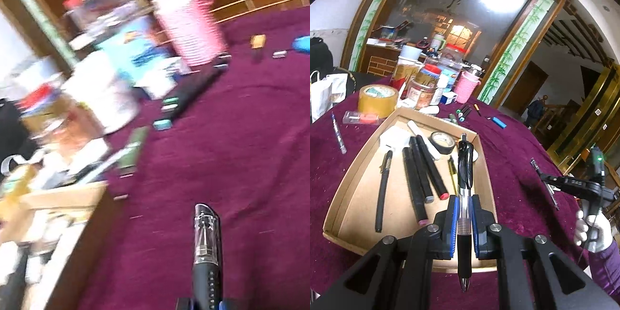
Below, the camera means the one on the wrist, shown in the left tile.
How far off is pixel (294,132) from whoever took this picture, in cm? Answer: 26.4 cm.
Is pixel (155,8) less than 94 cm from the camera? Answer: Yes.
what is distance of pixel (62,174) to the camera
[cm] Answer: 45.2 cm.
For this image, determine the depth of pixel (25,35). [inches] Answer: 62.1 in.
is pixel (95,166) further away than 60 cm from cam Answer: No.
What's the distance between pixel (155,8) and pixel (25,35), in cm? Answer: 140.1 cm.
